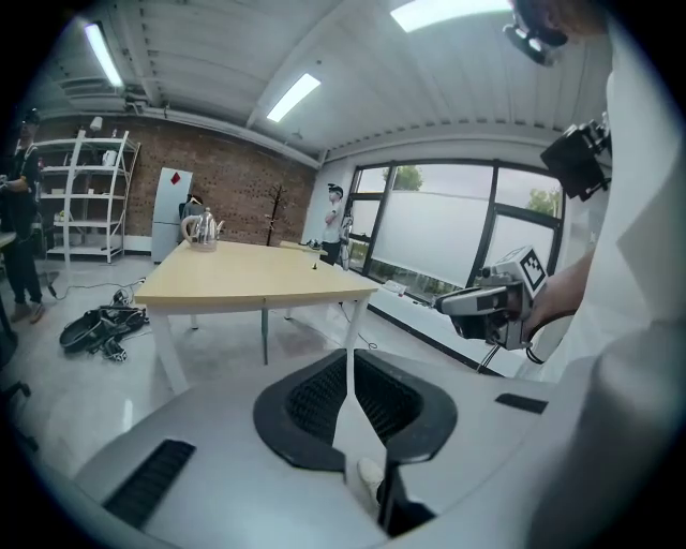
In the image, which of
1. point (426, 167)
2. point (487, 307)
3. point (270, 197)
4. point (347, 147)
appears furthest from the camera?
point (270, 197)

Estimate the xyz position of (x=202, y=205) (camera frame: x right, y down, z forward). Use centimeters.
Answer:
(-209.3, -102.1, 180.0)

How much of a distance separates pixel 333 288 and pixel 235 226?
3.223 metres

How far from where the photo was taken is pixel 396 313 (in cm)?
216.8

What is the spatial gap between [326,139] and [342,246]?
234.3cm

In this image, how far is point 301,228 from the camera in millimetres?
3901

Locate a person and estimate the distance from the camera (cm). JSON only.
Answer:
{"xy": [334, 220], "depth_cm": 213.9}

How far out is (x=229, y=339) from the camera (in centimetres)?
109.1

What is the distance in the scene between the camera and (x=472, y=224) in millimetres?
1727

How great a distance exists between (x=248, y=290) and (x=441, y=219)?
2410 millimetres

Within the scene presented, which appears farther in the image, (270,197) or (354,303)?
(270,197)

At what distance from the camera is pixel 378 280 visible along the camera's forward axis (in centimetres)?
277.6

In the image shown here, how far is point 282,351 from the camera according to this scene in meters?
1.175

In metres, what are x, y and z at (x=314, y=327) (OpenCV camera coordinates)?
(-0.325, 0.550, 1.639)

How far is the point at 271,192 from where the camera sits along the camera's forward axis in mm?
3095

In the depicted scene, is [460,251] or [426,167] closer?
[460,251]

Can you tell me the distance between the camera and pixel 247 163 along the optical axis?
99.93 inches

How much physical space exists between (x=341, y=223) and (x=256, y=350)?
5.893ft
